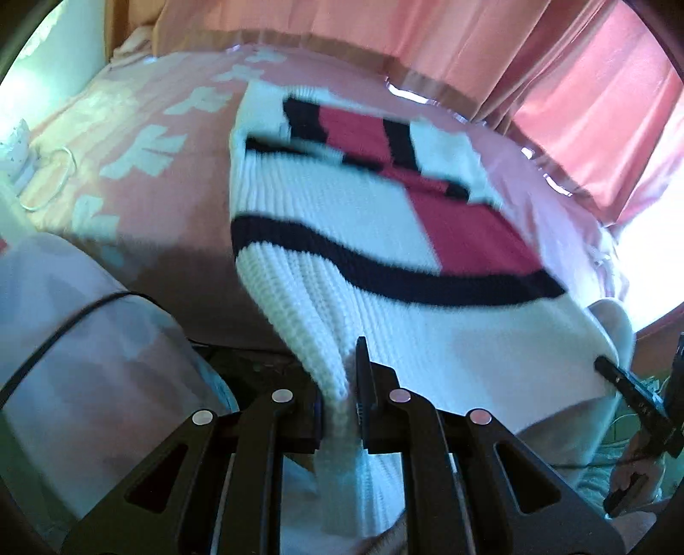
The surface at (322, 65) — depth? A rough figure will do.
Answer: About 49 cm
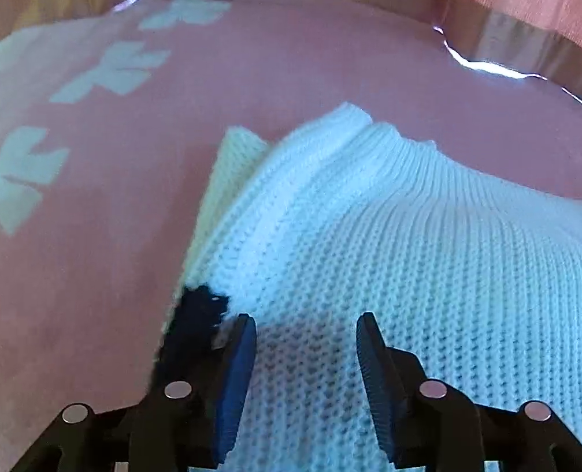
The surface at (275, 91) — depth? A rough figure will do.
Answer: About 27 cm
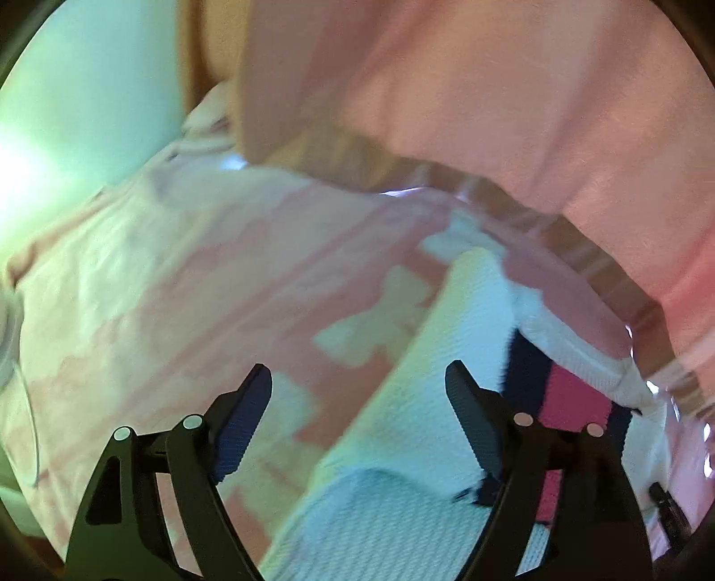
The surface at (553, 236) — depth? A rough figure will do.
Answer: About 27 cm
